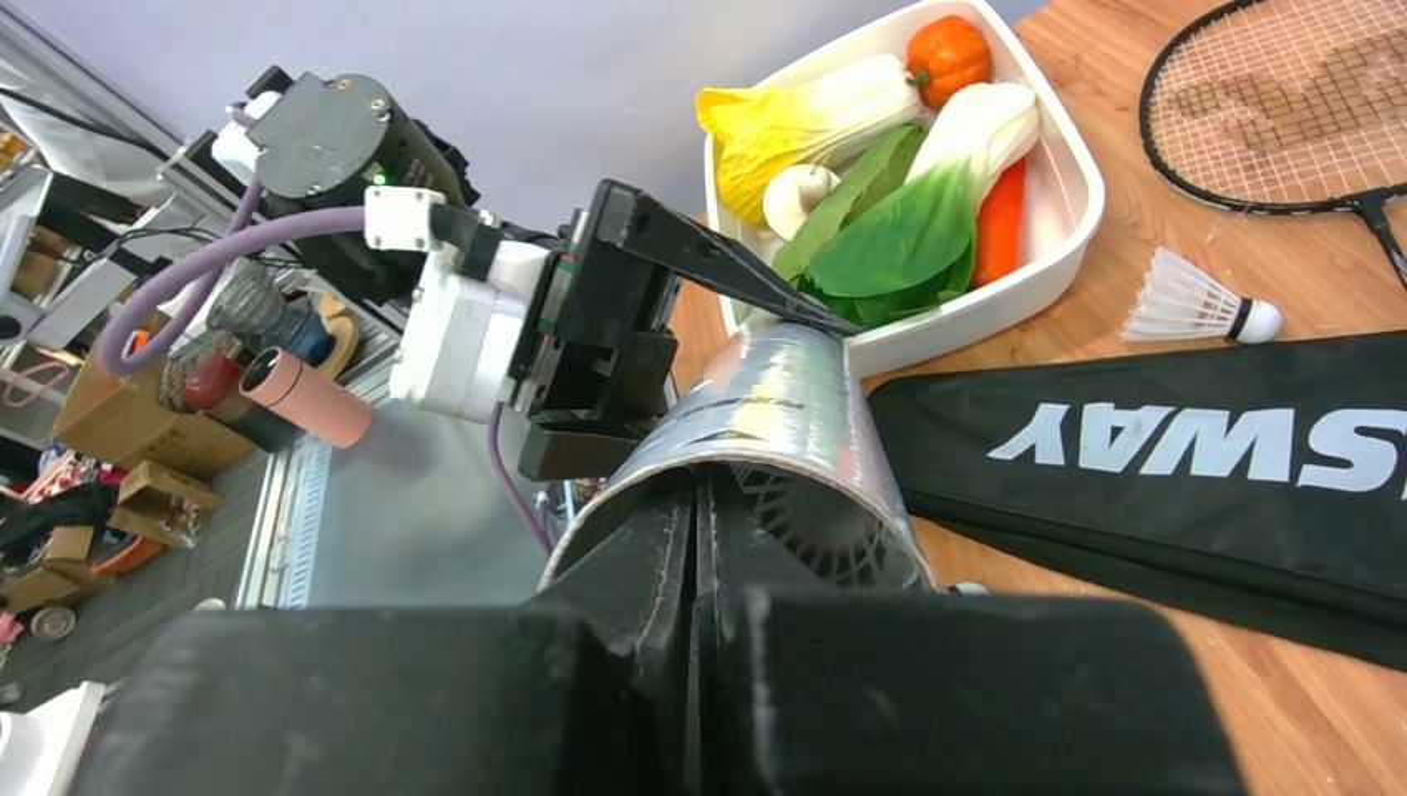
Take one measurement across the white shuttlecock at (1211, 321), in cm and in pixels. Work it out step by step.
Real size: about 7.6 cm
Opposite edges: (1140, 292), (1259, 342)
Size in the image = sqrt((1259 - 1140)^2 + (342 - 292)^2) = 129 px
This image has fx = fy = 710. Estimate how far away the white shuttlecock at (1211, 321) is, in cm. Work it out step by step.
Depth = focal length * real size / size in the image = 710 * 7.6 / 129 = 41.8 cm
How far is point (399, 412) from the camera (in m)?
0.859
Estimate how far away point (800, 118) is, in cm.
63.6
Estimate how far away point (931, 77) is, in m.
0.621
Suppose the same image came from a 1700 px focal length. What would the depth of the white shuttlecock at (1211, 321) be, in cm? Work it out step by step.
Depth = focal length * real size / size in the image = 1700 * 7.6 / 129 = 100.2 cm
